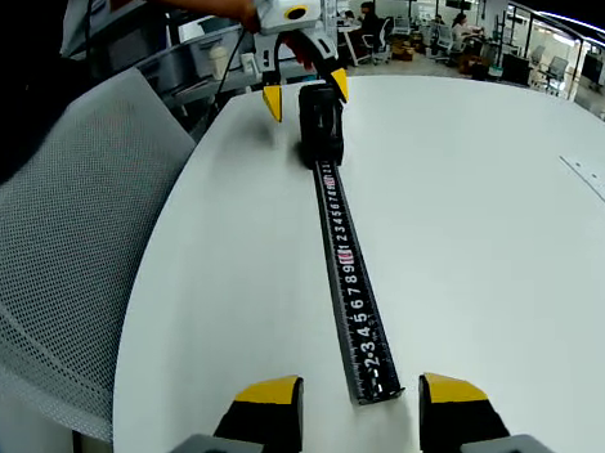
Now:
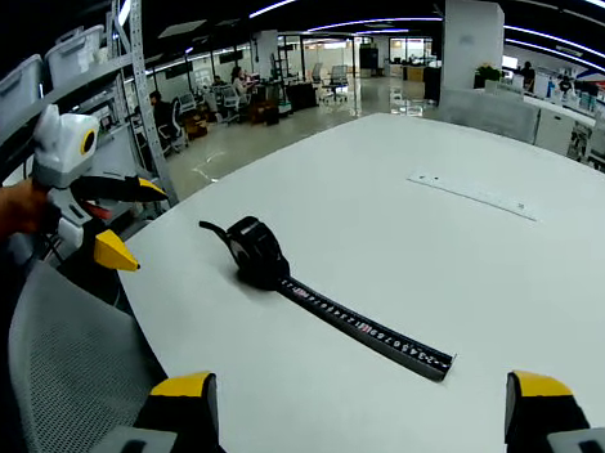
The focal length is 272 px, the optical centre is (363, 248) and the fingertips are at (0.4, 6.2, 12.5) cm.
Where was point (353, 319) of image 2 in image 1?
[345, 239]
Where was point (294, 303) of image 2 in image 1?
[315, 190]
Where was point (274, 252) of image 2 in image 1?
[330, 126]
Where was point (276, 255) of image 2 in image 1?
[330, 129]
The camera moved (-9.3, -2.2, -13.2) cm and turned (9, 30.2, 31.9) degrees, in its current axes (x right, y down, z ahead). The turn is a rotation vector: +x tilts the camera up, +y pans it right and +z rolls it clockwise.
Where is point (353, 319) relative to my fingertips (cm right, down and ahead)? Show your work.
Match in image 1: (345, 239)
Lens distortion: small
With the camera's turn undone = (345, 239) rotated by (-9, -30.2, -31.9) degrees = (198, 342)
Shift in x = 198 − 353 = -155 px
Pixels from centre = 198 − 363 = -165 px
Depth = (focal length × move right − pixels from centre × move ahead) / shift = (272 × (-9.3) − (-165) × (-13.2)) / (-155) = (-2529.6 − 2178) / (-155) = -4707.6 / (-155) = 30.4 cm
Right of the camera ≈ -1.2 cm
Down from the camera ≈ 8.1 cm
Offset = (right, down, depth) − fingertips = (-1.2, 8.1, 30.4) − (0.4, 6.2, 12.5) = (-1.6, 1.9, 17.9) cm
Would closing now pinch that exact spot? no
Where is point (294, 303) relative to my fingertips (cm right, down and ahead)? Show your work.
Match in image 1: (315, 190)
Lens distortion: small
With the camera's turn undone = (315, 190) rotated by (-9, -30.2, -31.9) degrees = (123, 313)
Shift in x = 123 − 294 = -171 px
Pixels from centre = 123 − 363 = -240 px
Depth = (focal length × move right − pixels from centre × move ahead) / shift = (272 × (-9.3) − (-240) × (-13.2)) / (-171) = (-2529.6 − 3168) / (-171) = -5697.6 / (-171) = 33.3 cm
Right of the camera ≈ -8.9 cm
Down from the camera ≈ 6.9 cm
Offset = (right, down, depth) − fingertips = (-8.9, 6.9, 33.3) − (0.4, 6.2, 12.5) = (-9.3, 0.7, 20.8) cm
Would closing now pinch that exact spot? no
